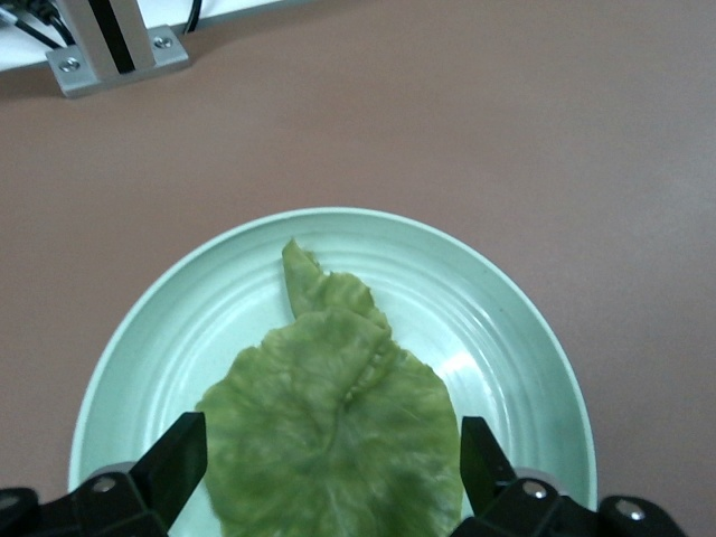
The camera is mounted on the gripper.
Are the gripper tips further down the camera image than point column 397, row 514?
No

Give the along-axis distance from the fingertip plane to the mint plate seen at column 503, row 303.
46 millimeters

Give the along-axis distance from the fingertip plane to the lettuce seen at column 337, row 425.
13 millimeters

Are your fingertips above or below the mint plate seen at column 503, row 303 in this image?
Below

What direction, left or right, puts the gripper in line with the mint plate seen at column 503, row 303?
Right

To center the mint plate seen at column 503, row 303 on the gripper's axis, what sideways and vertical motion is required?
78 millimeters to the right / 44 millimeters up

